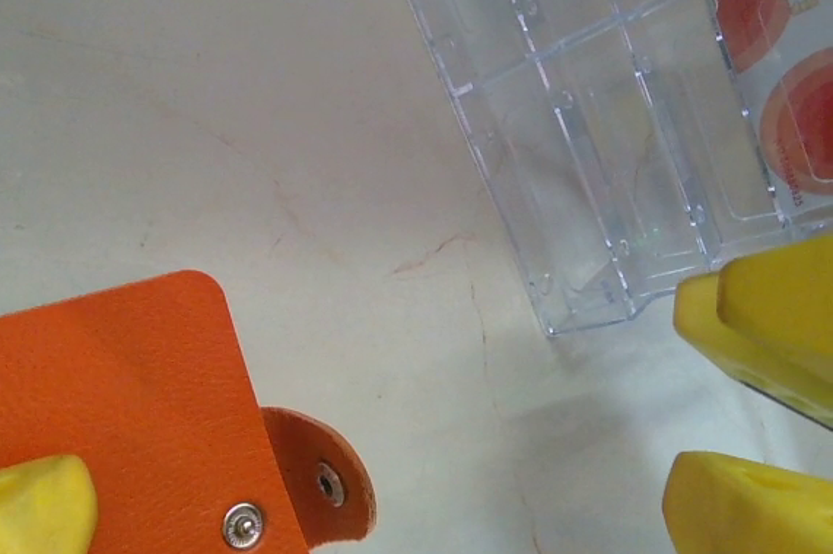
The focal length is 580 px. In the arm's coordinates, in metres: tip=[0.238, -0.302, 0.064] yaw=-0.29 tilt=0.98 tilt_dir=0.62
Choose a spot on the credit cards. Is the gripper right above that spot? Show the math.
Credit cards: at (775, 9)
Spot straight below the gripper: (283, 474)
Error right in the image ~ 0.159 m
Error up in the image ~ 0.153 m
Image right, in the arm's axes = (cos(yaw), sin(yaw)) = (cos(-0.29), sin(-0.29)) = (0.958, -0.286)
Image up, in the arm's axes = (-sin(yaw), cos(yaw)) = (0.286, 0.958)
Move = error right * image right + error up * image up = 0.159 * (0.958, -0.286) + 0.153 * (0.286, 0.958) = (0.196, 0.101) m
New position = tip + move = (0.238, -0.302) + (0.196, 0.101) = (0.434, -0.201) m
Length of the move = sqrt(0.196**2 + 0.101**2) = 0.220 m
Lined up (within 0.02 m)? 0.220 >= 0.02, so no
